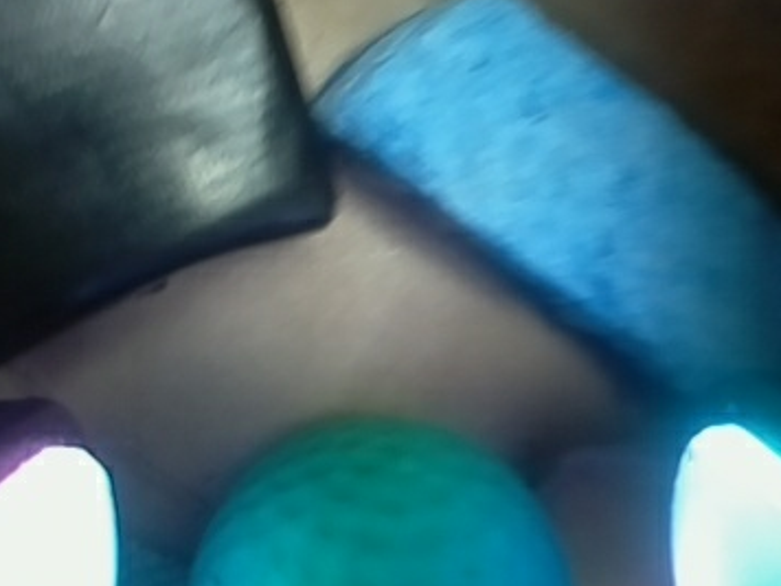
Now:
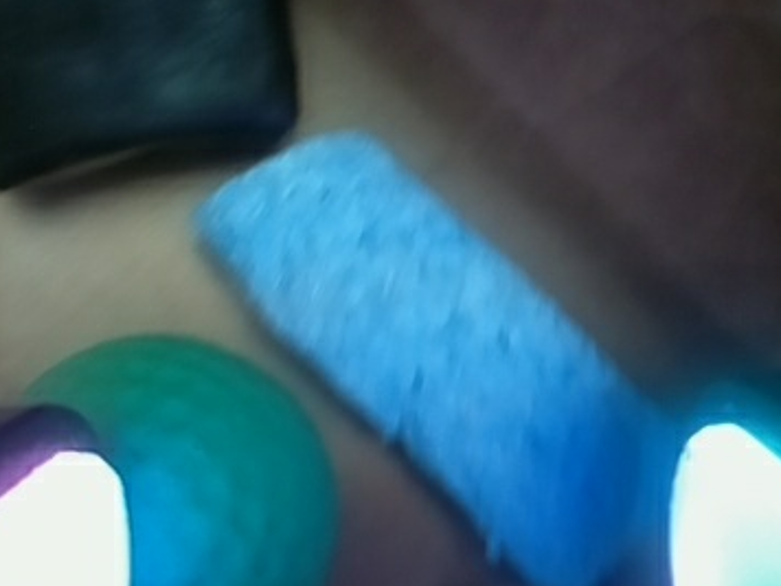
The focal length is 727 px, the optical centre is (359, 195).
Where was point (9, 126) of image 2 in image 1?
moved
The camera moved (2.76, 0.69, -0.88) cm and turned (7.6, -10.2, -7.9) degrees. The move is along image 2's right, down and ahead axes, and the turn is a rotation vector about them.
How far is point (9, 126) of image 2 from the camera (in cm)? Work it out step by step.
Same point in image 1: it moved, so can't triangulate
Estimated depth: about 8.8 cm
